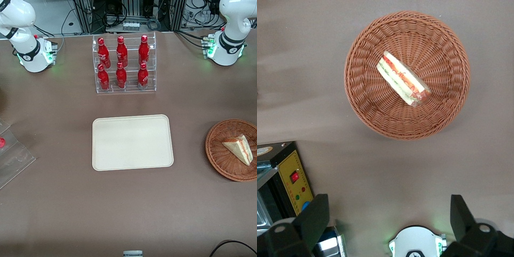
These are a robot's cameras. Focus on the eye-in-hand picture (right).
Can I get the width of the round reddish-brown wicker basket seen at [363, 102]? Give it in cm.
28.8 centimetres.
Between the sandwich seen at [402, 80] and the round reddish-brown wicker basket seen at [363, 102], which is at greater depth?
The round reddish-brown wicker basket.
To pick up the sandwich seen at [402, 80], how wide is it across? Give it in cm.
5.3 centimetres.
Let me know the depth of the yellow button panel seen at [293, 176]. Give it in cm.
56.0 centimetres.
